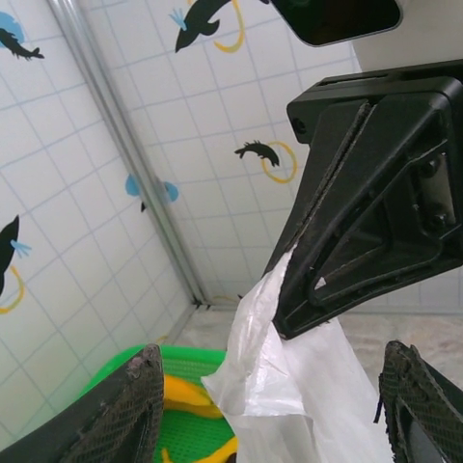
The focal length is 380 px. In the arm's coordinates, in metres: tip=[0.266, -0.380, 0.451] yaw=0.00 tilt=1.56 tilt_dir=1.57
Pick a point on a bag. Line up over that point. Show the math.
Bag: pixel (297, 399)
Spot straight below the gripper: (275, 371)
Error right in the image ≈ 0.004 m
Error up in the image ≈ -0.003 m
Image right, in the arm's axes = (cos(yaw), sin(yaw)) = (cos(0.00), sin(0.00)) = (1.000, 0.000)
Image up, in the arm's axes = (-sin(yaw), cos(yaw)) = (0.000, 1.000)
Move = error right * image right + error up * image up = 0.004 * (1.000, 0.000) + (-0.003) * (0.000, 1.000) = (0.004, -0.003) m
New position = tip + move = (0.266, -0.380) + (0.004, -0.003) = (0.270, -0.383) m
Length of the move = sqrt(0.004^2 + (-0.003)^2) = 0.005 m
Lined up to begin with (within 0.02 m)? 0.005 < 0.02, so yes
